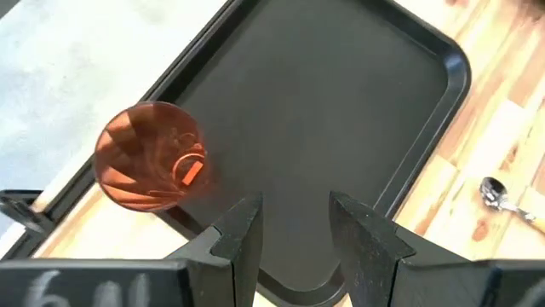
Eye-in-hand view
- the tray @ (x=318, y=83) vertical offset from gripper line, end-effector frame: Up: 16 millimeters.
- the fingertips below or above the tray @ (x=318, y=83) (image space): Below.
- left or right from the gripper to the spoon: Right.
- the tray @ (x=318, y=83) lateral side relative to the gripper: Right.
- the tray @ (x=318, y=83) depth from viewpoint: 411 millimeters.
